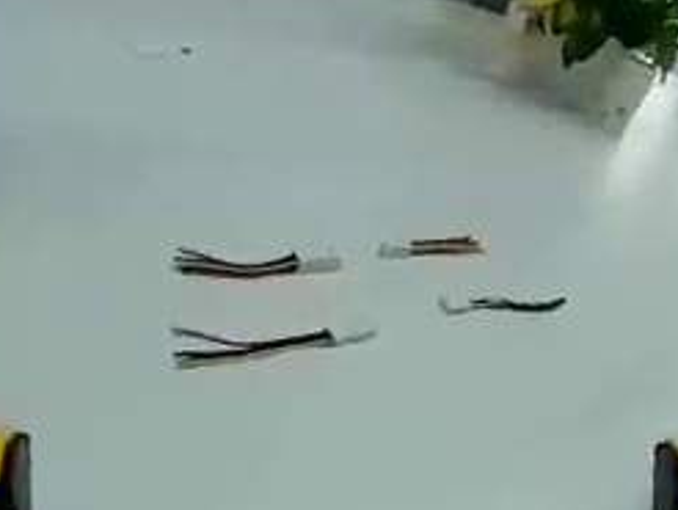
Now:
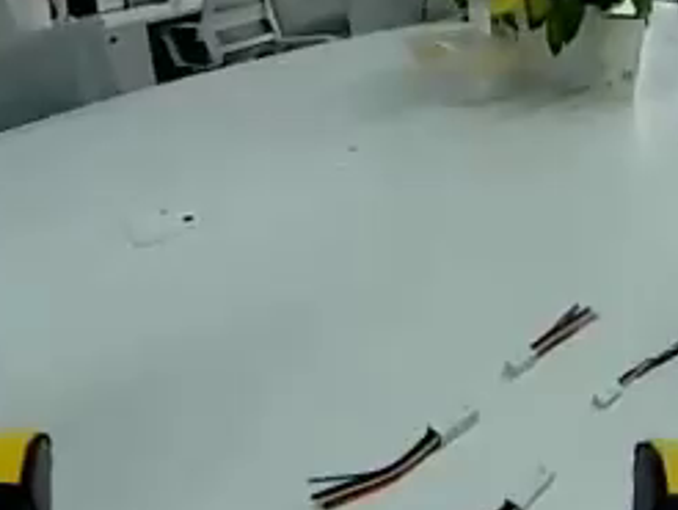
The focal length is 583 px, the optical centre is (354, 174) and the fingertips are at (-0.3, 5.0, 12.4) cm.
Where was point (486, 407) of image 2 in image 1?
[349, 262]
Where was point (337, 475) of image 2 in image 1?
[202, 254]
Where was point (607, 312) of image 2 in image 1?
[492, 254]
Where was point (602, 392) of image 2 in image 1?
[452, 301]
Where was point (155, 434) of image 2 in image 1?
[75, 179]
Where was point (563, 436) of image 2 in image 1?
[399, 312]
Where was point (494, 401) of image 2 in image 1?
[359, 262]
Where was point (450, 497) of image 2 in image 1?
[281, 307]
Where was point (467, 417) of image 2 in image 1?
[329, 259]
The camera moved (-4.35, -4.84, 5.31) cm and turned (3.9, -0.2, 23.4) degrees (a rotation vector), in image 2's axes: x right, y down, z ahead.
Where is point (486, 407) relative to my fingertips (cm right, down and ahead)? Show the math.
In image 1: (349, 262)
Lens distortion: too large to triangulate
Estimated depth ≈ 27.7 cm
Right of the camera ≈ 6.7 cm
Down from the camera ≈ 12.0 cm
Offset = (right, down, depth) - fingertips = (6.7, 12.0, 27.7) - (-0.3, 5.0, 12.4) = (7.0, 7.0, 15.3) cm
If I closed now, would that point be between the fingertips? no
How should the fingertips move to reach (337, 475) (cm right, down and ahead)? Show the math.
In image 1: (202, 254)
Lens distortion: too large to triangulate
Estimated depth ≈ 24.4 cm
Right of the camera ≈ -0.8 cm
Down from the camera ≈ 13.9 cm
Offset = (right, down, depth) - fingertips = (-0.8, 13.9, 24.4) - (-0.3, 5.0, 12.4) = (-0.5, 8.9, 12.0) cm
If I closed now, would that point be between the fingertips? no
